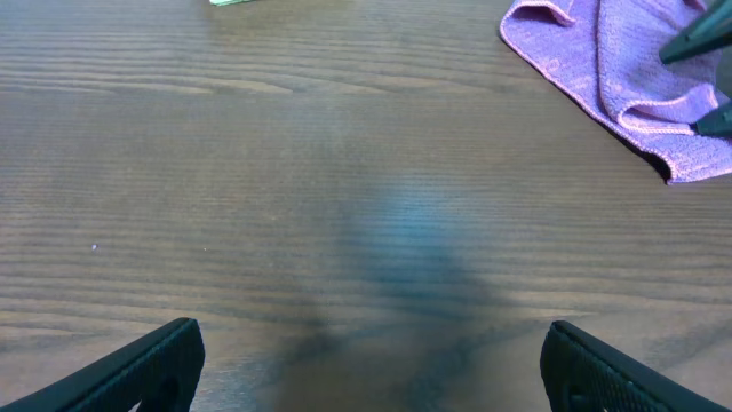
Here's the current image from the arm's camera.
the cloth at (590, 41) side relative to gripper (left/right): right
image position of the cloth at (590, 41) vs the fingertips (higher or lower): higher
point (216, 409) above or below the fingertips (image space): below
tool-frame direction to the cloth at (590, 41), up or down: up
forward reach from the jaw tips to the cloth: 0.286 m
